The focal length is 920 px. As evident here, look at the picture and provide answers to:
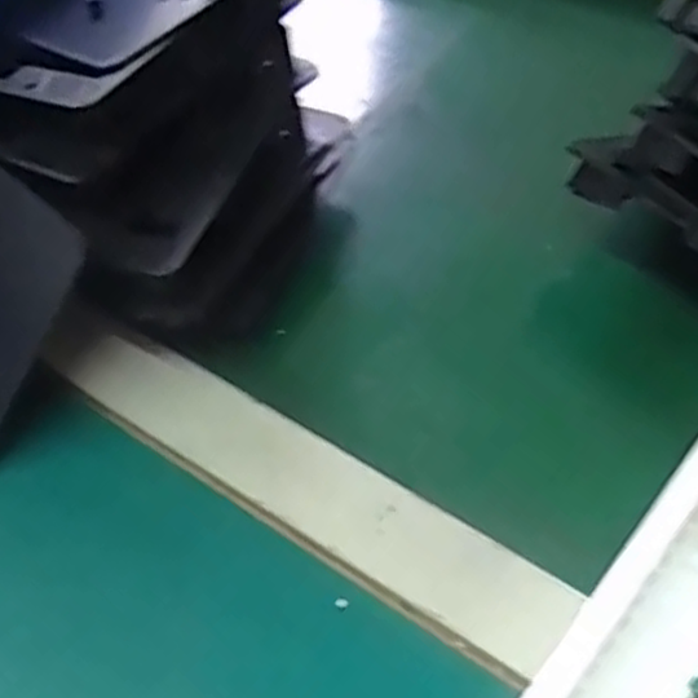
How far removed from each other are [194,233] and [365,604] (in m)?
0.16

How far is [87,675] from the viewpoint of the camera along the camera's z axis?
1.026 feet

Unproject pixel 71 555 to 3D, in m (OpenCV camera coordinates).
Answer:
(-0.108, 0.080, 0.340)

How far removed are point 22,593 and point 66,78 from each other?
0.20 m

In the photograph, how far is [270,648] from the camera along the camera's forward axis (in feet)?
1.04

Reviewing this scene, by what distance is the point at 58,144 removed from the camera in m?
0.38

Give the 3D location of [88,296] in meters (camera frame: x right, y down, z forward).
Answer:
(-0.101, -0.019, 0.350)

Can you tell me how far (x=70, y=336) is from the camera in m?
0.35

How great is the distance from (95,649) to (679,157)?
0.996 ft

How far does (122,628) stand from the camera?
12.79 inches

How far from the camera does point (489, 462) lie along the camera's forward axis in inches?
16.66

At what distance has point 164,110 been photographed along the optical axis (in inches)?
15.36

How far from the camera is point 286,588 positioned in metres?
0.33

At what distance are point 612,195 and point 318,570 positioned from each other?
0.21m

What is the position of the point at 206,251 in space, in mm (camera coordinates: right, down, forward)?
(-58, -37, 366)

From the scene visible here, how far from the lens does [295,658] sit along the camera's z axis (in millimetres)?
314
